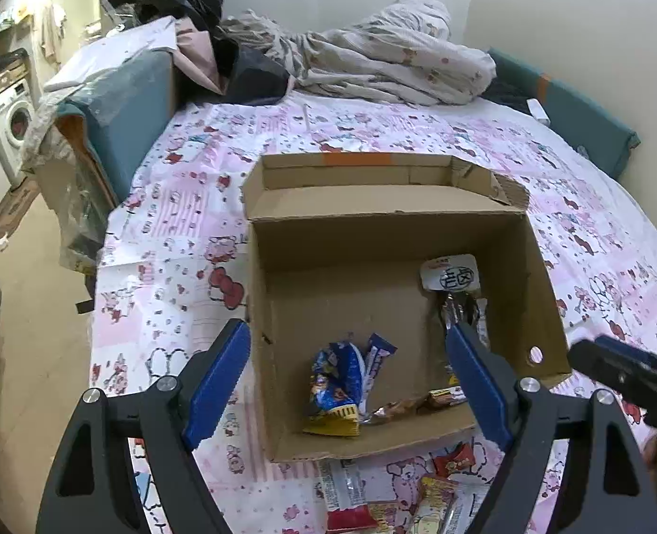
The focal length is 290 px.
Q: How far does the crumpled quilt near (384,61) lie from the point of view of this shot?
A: 77.8 cm.
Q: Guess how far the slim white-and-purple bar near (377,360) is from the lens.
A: The slim white-and-purple bar near (377,360) sits about 27.0 cm away.
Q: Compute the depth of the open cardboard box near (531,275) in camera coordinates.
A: The depth is 25.7 cm.
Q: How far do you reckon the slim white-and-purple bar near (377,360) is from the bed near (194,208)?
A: Somewhere around 36.2 cm.
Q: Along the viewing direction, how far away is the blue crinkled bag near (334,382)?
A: Depth: 23.9 cm.
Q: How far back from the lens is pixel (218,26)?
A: Around 71.6 cm.
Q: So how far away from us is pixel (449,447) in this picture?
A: Estimated at 24.4 cm.
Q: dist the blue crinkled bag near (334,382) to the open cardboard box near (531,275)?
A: Approximately 22.9 cm.
